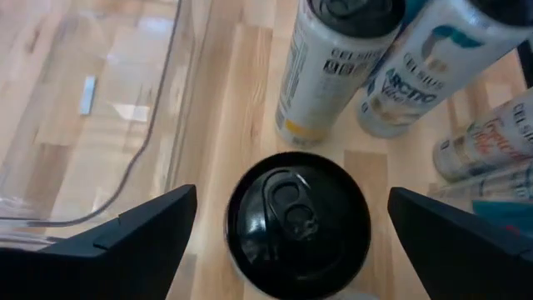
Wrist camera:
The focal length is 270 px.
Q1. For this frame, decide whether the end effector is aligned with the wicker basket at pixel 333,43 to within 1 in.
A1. I can't spot any wicker basket.

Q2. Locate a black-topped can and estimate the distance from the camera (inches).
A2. 297,218, 4.7 in

